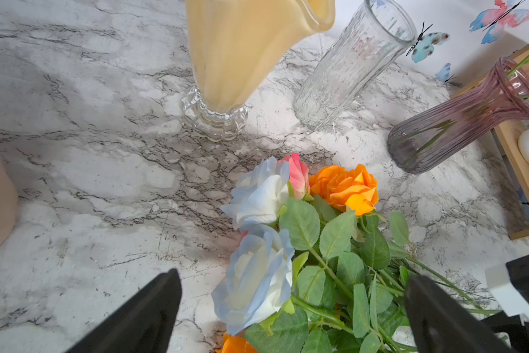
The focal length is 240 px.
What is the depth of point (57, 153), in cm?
25.2
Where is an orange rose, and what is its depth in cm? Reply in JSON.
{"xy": [345, 188], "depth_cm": 28.7}
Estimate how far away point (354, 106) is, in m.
0.486
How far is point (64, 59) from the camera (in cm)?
29.0
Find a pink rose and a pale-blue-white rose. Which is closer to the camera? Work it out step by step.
Pink rose: at (299, 176), depth ≈ 24.9 cm
Pale-blue-white rose: at (253, 292), depth ≈ 17.4 cm
Comparison: 17.4 < 24.9
Closer to the camera: pale-blue-white rose
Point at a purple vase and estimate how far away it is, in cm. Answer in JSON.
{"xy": [429, 137], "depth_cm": 40.9}
